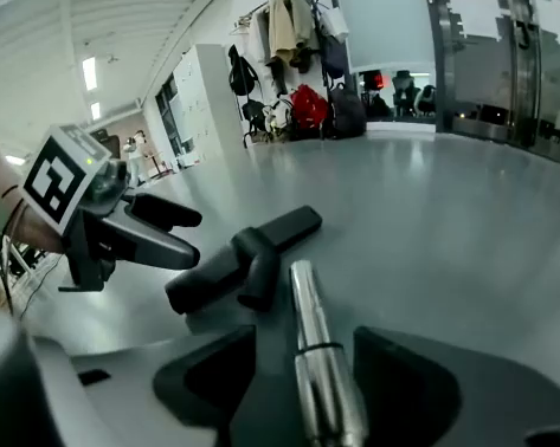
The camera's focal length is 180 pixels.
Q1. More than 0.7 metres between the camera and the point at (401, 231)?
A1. No.

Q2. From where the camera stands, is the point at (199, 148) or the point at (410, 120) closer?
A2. point at (410, 120)

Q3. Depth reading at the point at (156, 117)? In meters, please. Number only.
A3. 5.15

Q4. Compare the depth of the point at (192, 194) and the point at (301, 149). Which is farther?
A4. point at (301, 149)

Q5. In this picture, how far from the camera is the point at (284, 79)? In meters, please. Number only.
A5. 1.69

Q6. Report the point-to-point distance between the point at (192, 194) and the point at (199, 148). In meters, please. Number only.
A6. 2.47

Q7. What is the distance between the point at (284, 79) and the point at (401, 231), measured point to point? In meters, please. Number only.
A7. 2.13

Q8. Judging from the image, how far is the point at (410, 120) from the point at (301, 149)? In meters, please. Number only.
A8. 1.26

